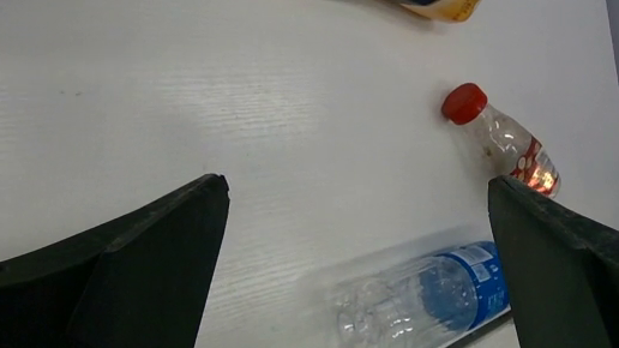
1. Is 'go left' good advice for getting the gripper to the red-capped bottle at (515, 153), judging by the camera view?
no
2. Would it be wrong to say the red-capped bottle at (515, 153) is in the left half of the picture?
yes
